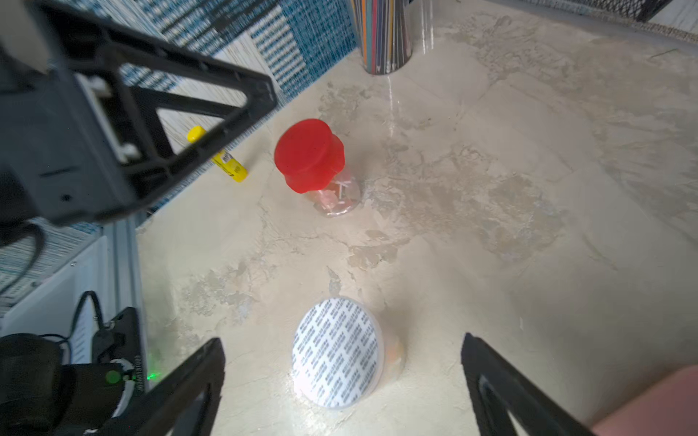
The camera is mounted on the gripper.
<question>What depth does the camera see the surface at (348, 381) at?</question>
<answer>Depth: 13.1 centimetres.</answer>
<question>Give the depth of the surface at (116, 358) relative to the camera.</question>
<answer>The surface at (116, 358) sits about 32.5 centimetres away.</answer>
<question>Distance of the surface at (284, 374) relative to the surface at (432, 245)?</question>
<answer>Roughly 20.2 centimetres.</answer>
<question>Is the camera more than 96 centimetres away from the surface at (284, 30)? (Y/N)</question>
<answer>N</answer>
